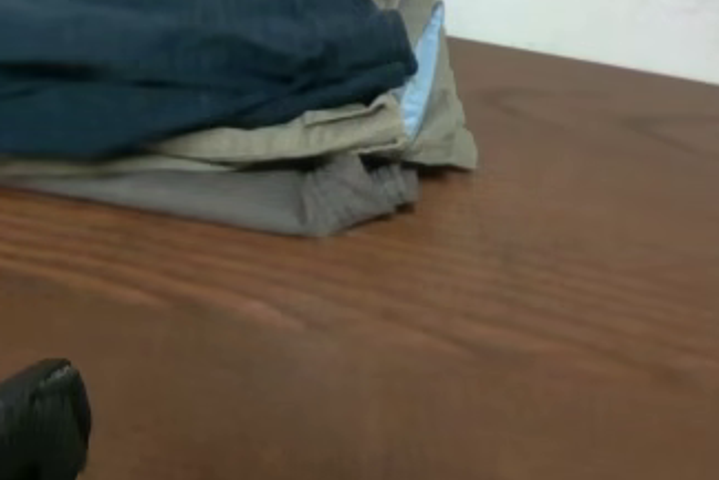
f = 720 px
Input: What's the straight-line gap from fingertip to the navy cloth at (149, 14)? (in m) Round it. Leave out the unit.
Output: 0.34
